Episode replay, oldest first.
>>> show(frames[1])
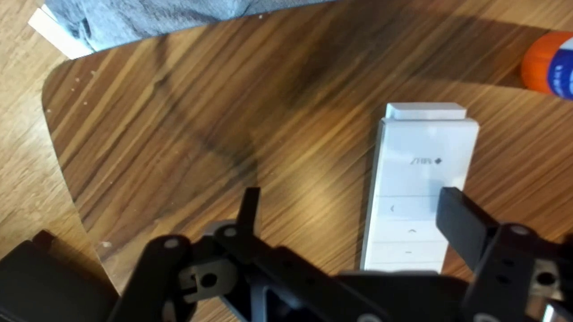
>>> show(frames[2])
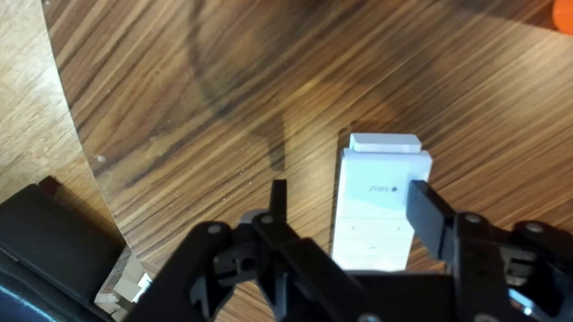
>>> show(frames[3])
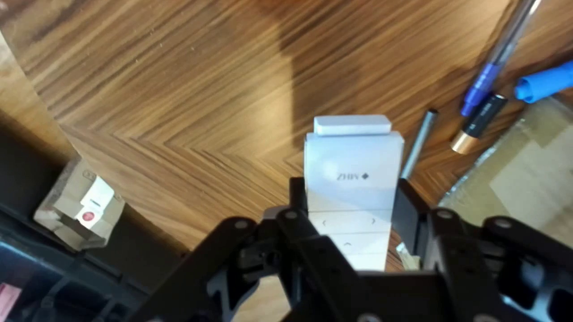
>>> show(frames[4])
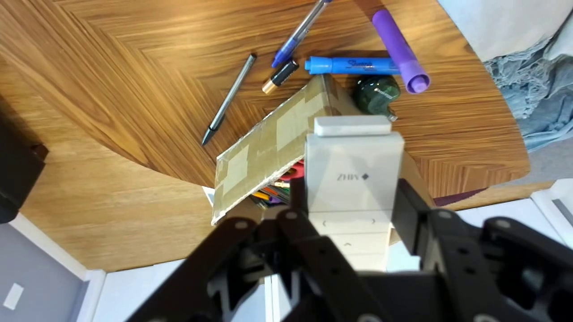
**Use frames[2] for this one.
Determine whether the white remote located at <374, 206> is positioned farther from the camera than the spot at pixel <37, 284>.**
No.

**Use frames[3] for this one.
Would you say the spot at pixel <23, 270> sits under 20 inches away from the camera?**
No.

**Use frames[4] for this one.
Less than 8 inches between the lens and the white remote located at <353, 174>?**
Yes.

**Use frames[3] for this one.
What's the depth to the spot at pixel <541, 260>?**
Estimated at 3.9 inches.

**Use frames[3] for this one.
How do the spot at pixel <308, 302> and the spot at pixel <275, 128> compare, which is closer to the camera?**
The spot at pixel <308, 302>, it seems.

